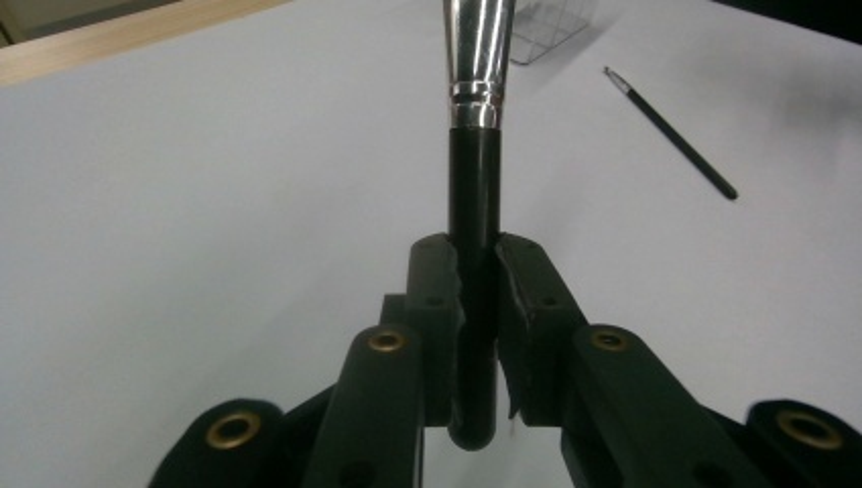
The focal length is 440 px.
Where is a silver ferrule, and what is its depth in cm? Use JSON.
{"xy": [470, 45], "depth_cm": 8.5}
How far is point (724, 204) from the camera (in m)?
0.256
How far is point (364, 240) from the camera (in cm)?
20.9
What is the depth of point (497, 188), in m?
0.091
